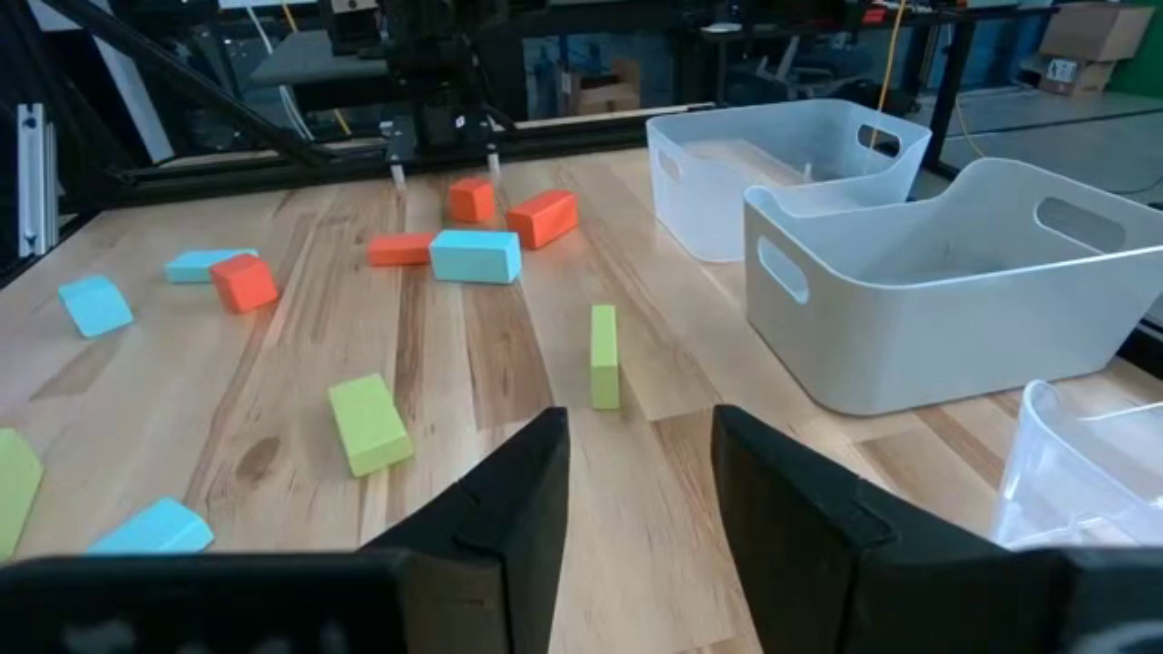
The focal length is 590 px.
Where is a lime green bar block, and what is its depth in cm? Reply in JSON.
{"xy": [377, 444], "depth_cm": 28.4}
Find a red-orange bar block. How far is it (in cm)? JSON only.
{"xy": [397, 247], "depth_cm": 47.5}
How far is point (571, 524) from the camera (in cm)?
26.2
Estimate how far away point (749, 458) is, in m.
0.085
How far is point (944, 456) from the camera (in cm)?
28.3
